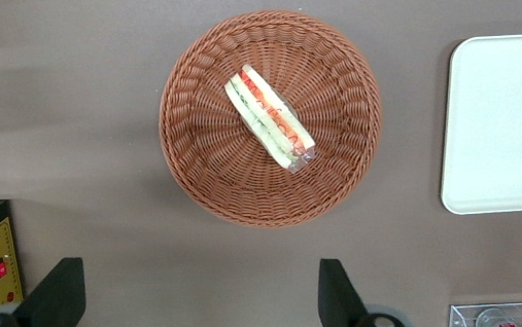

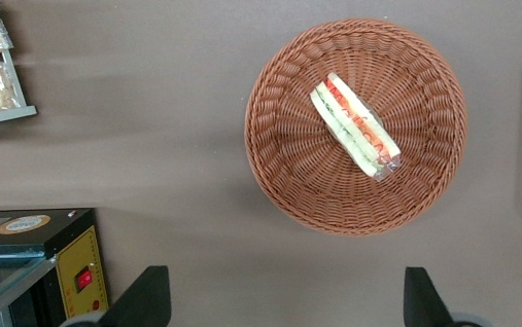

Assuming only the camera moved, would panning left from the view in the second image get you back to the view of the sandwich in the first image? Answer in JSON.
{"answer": "no"}
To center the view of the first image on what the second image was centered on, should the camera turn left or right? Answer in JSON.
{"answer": "left"}
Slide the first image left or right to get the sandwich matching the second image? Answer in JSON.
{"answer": "right"}
